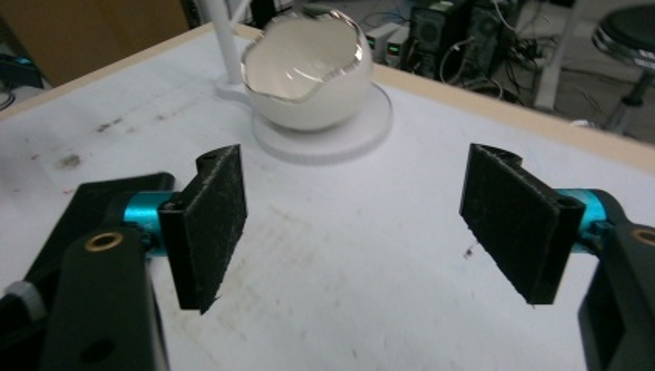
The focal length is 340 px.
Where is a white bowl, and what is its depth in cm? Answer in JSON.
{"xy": [306, 62], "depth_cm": 38.8}
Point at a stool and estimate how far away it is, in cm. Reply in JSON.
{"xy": [624, 34], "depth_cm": 73.9}
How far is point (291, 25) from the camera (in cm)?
36.0
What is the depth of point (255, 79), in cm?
34.9
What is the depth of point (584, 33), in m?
1.652
